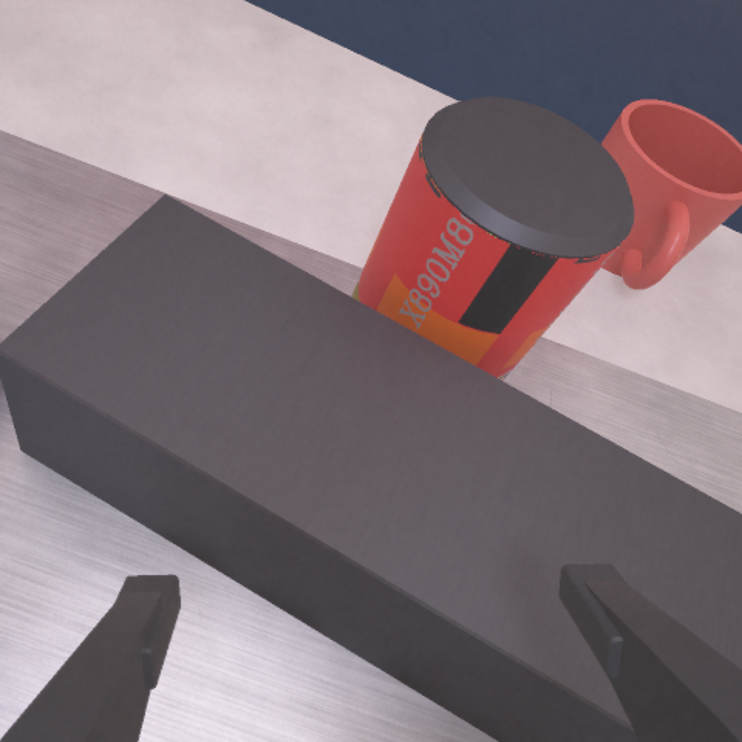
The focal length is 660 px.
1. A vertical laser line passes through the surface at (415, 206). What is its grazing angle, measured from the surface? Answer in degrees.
0°
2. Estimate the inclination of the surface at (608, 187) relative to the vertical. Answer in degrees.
90°
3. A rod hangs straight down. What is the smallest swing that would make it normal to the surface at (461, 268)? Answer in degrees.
90°
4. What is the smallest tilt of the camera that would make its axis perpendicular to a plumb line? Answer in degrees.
52°
